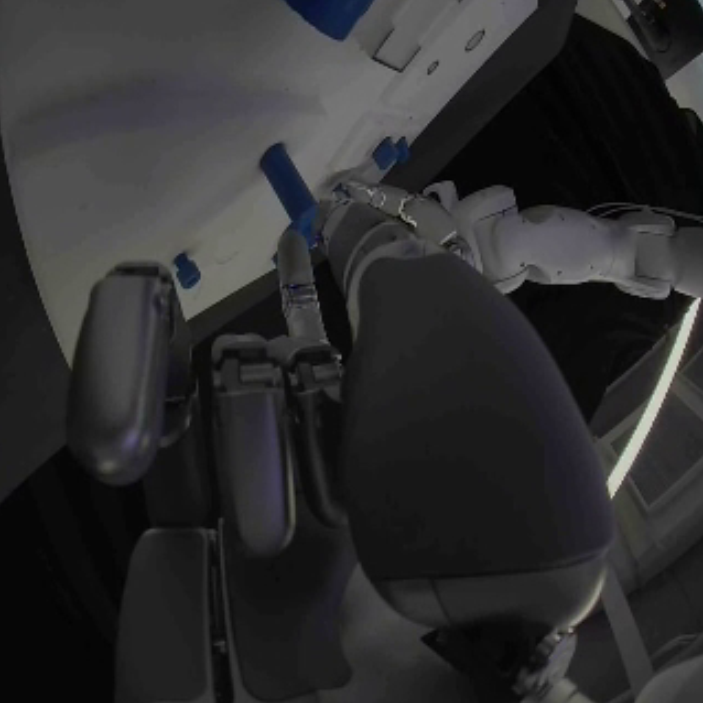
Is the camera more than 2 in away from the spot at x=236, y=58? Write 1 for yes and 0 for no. 1
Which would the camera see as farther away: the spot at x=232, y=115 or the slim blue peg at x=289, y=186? slim blue peg at x=289, y=186
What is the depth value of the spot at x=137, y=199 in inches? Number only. 3.9
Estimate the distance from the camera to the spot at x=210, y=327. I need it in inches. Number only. 14.9
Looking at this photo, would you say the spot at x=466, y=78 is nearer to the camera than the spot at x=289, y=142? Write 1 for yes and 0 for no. 0
